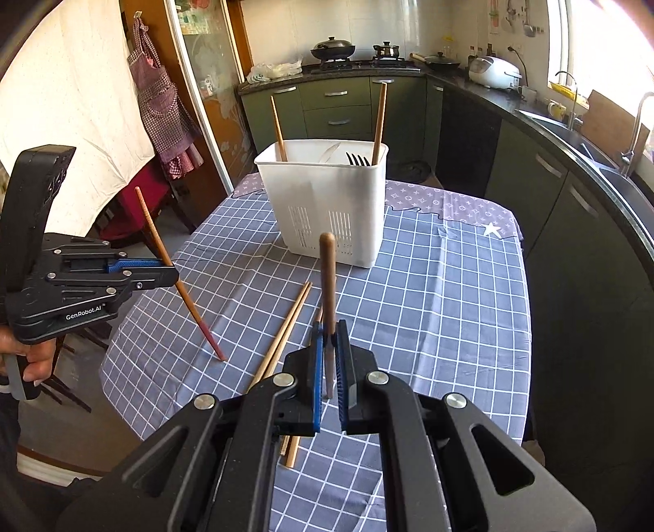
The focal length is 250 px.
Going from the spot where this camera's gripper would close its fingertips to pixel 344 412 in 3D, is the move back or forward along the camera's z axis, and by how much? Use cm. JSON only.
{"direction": "back", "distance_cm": 5.9}

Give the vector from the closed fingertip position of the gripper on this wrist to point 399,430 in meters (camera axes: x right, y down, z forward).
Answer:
(0.019, 0.006, -0.074)

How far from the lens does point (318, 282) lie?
13.38 inches

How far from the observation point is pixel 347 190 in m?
0.248

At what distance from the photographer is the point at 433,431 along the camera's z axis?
0.206 ft

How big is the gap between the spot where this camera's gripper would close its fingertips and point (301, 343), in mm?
167

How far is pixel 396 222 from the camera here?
0.393m

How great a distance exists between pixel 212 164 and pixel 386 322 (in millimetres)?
1313

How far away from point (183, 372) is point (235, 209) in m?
0.331

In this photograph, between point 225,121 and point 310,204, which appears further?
point 225,121

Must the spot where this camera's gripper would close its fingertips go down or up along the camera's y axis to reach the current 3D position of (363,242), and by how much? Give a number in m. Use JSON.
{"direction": "up", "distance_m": 0.070}

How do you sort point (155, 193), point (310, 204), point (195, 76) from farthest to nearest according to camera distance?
1. point (155, 193)
2. point (195, 76)
3. point (310, 204)

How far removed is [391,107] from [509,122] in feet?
3.327

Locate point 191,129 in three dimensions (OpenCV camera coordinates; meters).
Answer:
(-0.690, -0.727, 1.025)

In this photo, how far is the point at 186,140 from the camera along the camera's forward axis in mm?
1044

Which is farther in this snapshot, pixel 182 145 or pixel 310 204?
pixel 182 145

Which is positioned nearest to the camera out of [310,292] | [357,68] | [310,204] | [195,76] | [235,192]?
[310,204]

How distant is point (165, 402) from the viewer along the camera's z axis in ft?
0.808

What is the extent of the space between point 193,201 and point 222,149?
0.422m

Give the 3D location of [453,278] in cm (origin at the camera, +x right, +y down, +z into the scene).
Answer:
(17.5, 1.2, 31.2)

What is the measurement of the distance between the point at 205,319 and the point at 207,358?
61 mm

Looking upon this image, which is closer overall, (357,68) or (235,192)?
(235,192)

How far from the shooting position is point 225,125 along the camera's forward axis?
4.089ft

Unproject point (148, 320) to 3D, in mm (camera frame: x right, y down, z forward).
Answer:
(-287, 83, 334)

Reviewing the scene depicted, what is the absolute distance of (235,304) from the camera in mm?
333

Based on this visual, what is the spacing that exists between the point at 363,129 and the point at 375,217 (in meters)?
1.644

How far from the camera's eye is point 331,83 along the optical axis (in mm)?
1312
